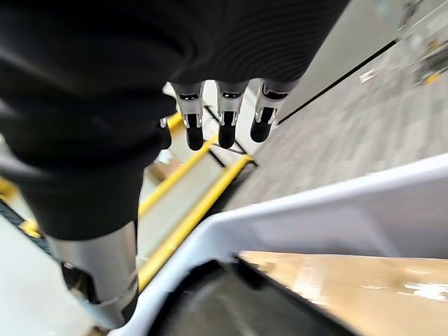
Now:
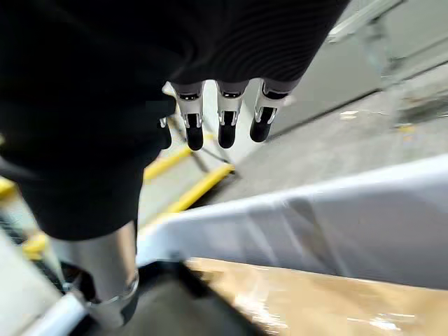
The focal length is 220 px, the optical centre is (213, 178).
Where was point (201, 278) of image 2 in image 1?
[250, 270]
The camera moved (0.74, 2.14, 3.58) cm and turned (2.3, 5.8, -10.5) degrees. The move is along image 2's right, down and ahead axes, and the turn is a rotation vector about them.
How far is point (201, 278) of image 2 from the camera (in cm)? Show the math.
Match in image 1: (250, 270)
Lens distortion: small
Corrected for the turn = (250, 270) rotated by (-2.3, -5.8, 10.5) degrees = (210, 283)
Shift in x = 210 − 201 = 9 px, too small to triangulate
Estimated depth ≈ 20.8 cm
